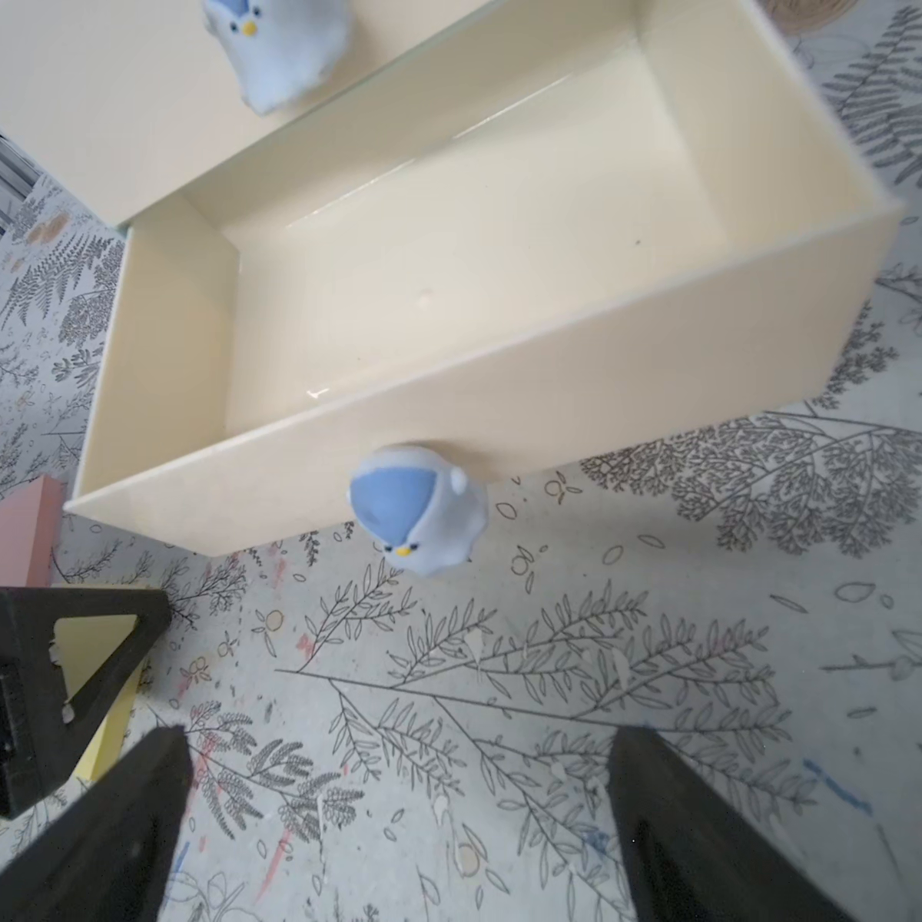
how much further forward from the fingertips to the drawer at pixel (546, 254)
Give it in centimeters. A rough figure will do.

10 centimeters.

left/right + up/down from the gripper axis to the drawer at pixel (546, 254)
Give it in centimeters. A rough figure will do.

Right 4 centimeters, up 7 centimeters.

